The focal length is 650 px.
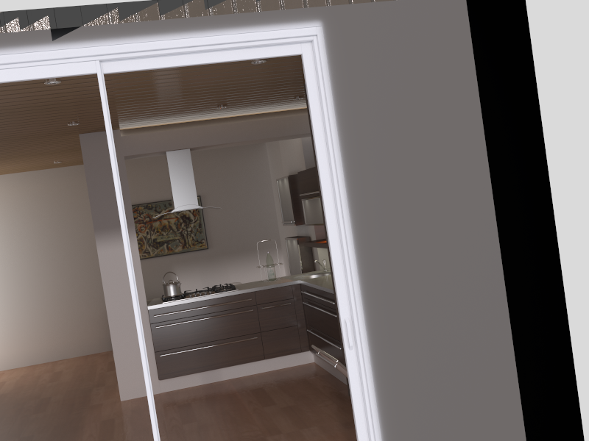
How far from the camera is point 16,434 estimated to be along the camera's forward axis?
5814 millimetres

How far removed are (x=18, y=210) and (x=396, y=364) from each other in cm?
708

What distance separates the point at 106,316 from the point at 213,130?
12.8 ft

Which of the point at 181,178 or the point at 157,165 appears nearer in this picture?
the point at 181,178

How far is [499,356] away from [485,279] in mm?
437

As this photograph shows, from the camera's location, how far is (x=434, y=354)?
3.55 m

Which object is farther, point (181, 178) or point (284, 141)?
point (284, 141)

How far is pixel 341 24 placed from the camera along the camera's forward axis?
3440 mm

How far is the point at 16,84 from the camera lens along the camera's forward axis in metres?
4.01

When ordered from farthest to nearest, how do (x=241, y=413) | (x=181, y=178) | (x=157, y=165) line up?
1. (x=157, y=165)
2. (x=181, y=178)
3. (x=241, y=413)

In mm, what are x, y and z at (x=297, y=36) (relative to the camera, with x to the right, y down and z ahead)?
(12, -951, 3385)

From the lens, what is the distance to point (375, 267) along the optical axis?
11.4 feet

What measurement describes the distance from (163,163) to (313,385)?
4631 mm

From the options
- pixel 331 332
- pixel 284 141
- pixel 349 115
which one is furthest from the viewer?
pixel 284 141

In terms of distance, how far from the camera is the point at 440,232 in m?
3.57

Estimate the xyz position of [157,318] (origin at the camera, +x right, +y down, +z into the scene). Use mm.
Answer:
(-1368, 985, 6475)

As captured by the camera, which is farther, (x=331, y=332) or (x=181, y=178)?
(x=181, y=178)

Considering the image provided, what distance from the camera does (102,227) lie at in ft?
21.1

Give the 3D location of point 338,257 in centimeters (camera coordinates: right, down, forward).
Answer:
(23, 20, 348)

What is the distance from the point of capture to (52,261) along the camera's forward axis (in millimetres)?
9065

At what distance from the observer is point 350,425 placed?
4.89 metres

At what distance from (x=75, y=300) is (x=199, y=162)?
8.78ft

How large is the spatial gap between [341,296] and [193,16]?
5.34 feet
